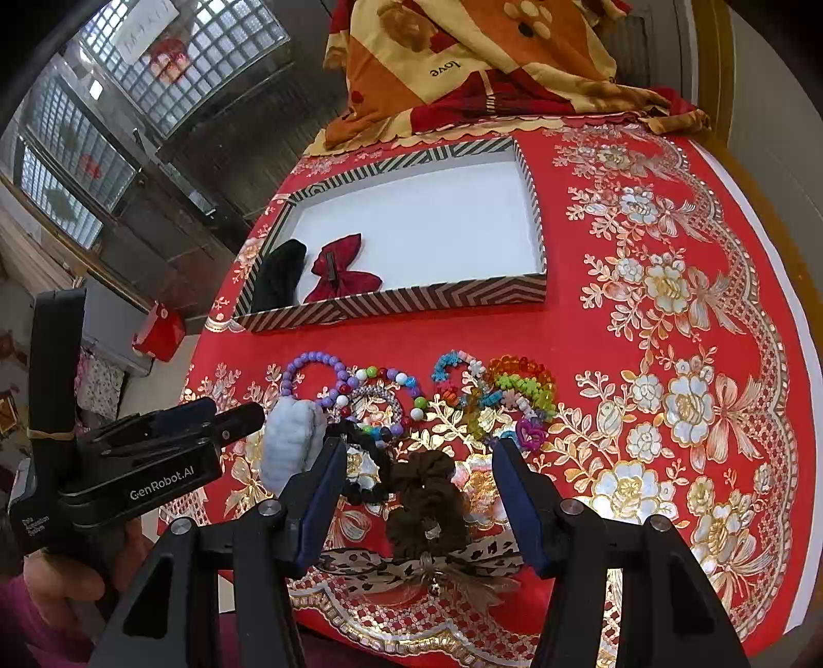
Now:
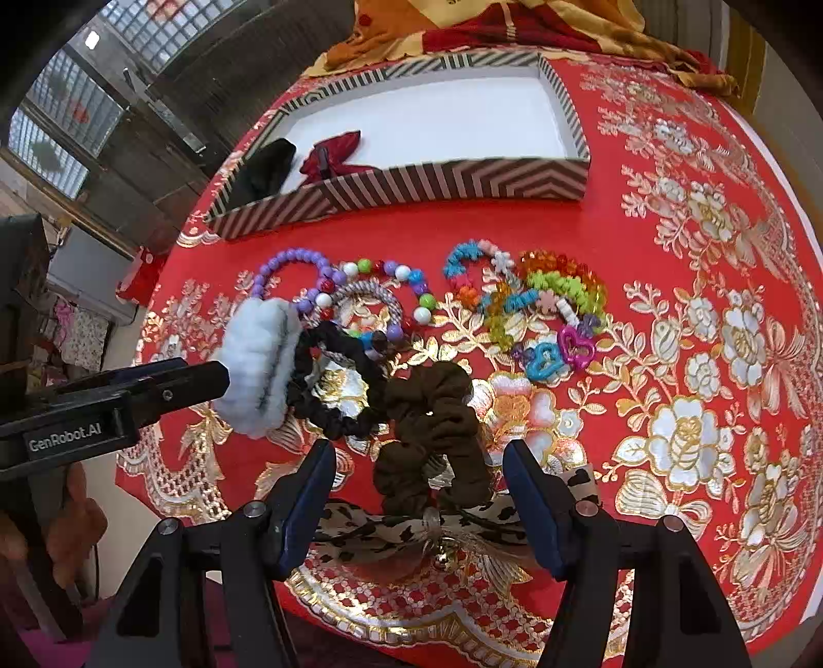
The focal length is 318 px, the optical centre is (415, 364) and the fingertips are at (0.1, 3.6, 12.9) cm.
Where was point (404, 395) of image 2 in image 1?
[404, 476]
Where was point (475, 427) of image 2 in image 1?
[456, 496]
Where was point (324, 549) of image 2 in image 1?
[351, 582]
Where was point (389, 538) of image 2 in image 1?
[396, 573]
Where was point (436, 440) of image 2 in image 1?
[426, 507]
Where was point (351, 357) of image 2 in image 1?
[366, 449]
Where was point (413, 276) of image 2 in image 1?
[409, 382]
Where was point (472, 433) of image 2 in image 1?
[452, 502]
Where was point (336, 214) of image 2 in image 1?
[345, 320]
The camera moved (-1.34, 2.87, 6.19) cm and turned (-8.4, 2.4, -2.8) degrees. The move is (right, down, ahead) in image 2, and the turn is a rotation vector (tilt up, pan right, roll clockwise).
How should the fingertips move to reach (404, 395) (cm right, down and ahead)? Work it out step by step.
Match in image 1: (404, 476)
Lens distortion: too large to triangulate
Estimated depth ≈ 15.2 cm
Right of the camera = (x − centre x) × depth ÷ focal length = (404 − 415) × 15.2 ÷ 318 = -0.5 cm
Down from the camera = (y − centre y) × depth ÷ focal length = (395 − 364) × 15.2 ÷ 318 = 1.5 cm
From the fingertips = (right, down, depth) − fingertips = (-0.5, 1.5, 15.2) − (0.1, 3.6, 12.9) = (-0.6, -2.1, 2.3) cm
Between the fingers? no
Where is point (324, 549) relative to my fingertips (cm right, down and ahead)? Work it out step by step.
Match in image 1: (351, 582)
Lens distortion: too large to triangulate
Estimated depth ≈ 12.6 cm
Right of the camera ≈ -4.2 cm
Down from the camera ≈ 8.6 cm
From the fingertips = (right, down, depth) − fingertips = (-4.2, 8.6, 12.6) − (0.1, 3.6, 12.9) = (-4.3, 5.0, -0.3) cm
Between the fingers? no
